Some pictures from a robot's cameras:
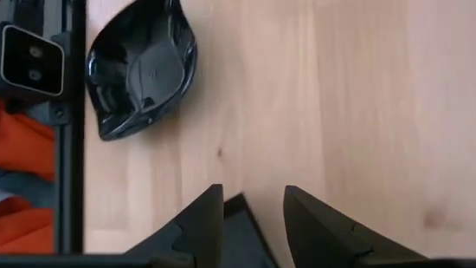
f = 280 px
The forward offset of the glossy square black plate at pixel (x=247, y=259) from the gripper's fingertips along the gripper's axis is 4.0cm.
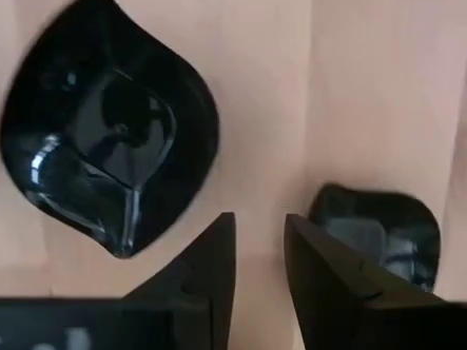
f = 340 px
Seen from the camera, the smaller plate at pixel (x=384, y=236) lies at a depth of 16.6cm.
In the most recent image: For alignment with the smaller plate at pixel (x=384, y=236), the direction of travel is right.
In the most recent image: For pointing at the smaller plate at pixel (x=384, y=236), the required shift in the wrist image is down.
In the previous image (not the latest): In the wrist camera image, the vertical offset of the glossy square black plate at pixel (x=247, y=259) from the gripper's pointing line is 6.2cm down.
